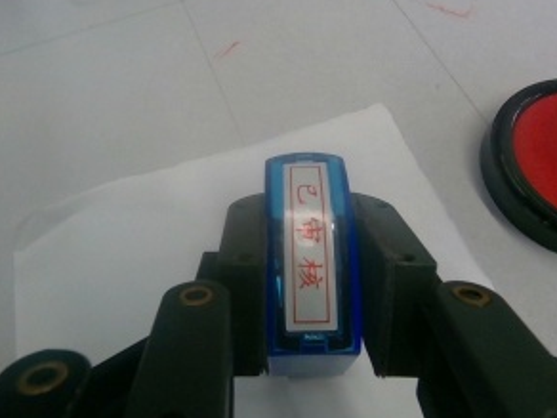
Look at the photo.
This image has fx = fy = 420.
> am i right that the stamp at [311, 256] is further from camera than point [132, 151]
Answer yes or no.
no
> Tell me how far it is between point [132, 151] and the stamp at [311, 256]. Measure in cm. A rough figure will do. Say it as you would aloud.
eleven centimetres
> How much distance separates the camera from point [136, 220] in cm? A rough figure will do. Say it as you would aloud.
fifteen centimetres
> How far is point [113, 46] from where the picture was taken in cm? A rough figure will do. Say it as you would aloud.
nineteen centimetres
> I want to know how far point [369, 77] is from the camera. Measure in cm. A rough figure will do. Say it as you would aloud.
eighteen centimetres
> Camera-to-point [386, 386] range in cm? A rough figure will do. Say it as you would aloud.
twelve centimetres
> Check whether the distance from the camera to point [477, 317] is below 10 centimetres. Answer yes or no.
yes
